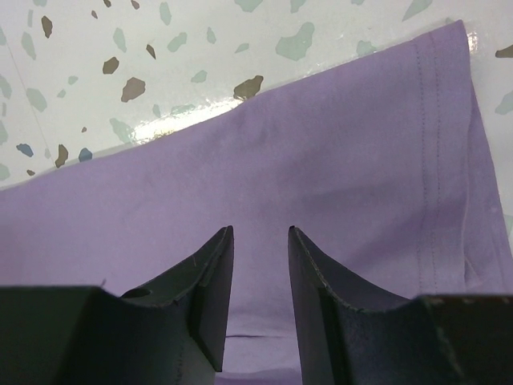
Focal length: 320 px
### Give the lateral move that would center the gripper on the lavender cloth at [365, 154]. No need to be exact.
0.06m right

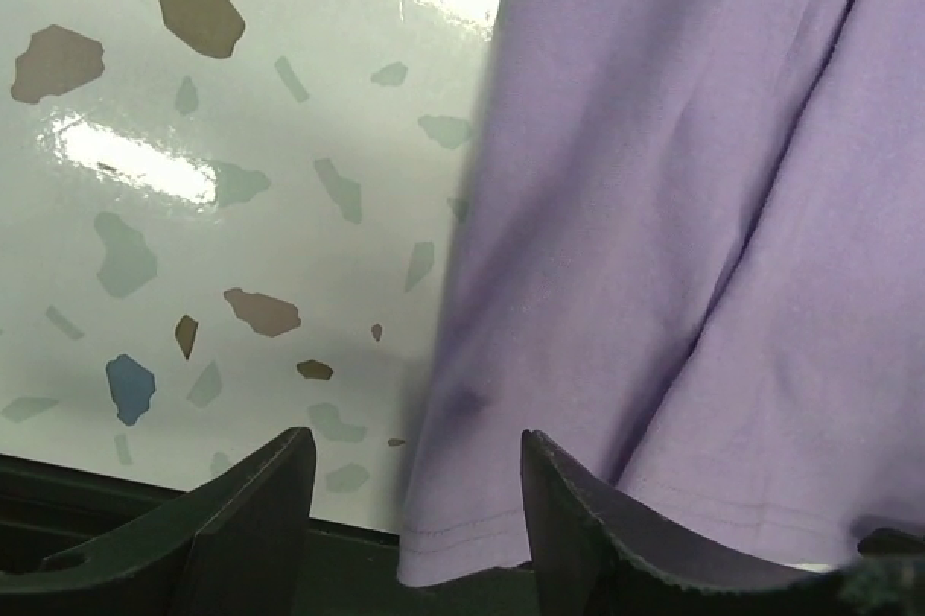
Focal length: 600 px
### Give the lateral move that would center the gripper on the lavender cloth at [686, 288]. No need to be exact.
0.08m right

